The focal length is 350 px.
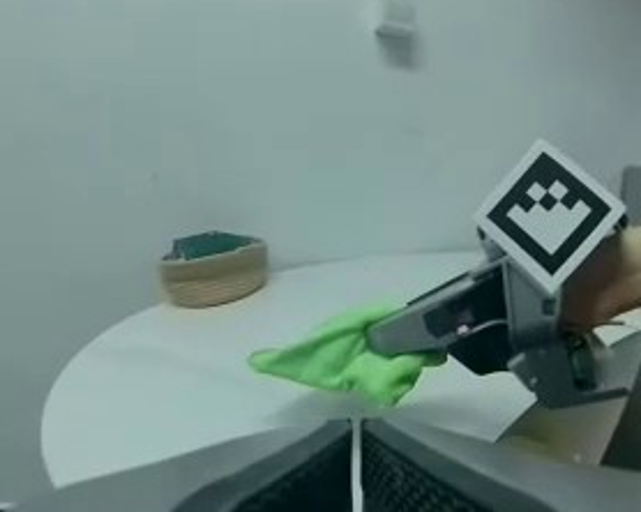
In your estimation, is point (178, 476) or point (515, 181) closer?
point (178, 476)

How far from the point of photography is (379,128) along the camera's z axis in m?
0.774

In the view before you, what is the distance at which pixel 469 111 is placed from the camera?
0.831m

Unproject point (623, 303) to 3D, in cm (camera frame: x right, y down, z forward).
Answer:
(18.4, 3.1, 16.8)

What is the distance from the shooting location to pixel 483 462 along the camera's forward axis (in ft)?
0.230

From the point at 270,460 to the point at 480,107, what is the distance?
0.990 metres

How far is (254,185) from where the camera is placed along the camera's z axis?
73.0 cm

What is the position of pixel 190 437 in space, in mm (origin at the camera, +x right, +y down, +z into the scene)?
(-124, 170, 301)

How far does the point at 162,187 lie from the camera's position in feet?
2.215

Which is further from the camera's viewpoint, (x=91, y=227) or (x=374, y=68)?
(x=374, y=68)

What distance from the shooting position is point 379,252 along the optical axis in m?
0.855

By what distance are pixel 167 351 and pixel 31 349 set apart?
0.508 metres

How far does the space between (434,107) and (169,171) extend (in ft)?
2.105

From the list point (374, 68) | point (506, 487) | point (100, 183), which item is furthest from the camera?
point (374, 68)

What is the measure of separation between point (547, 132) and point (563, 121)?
9.8cm

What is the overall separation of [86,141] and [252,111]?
13.48 inches

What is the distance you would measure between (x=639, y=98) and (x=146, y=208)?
1.839m

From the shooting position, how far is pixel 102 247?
667 mm

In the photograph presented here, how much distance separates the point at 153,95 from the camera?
2.048 ft

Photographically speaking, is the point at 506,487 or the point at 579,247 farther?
the point at 579,247

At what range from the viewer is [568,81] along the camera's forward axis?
90.9 cm

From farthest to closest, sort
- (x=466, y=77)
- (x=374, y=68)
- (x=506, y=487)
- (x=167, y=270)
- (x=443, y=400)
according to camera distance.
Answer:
(x=466, y=77)
(x=374, y=68)
(x=167, y=270)
(x=443, y=400)
(x=506, y=487)

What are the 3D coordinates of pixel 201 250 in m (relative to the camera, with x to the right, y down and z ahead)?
(-0.210, -0.009, 0.602)
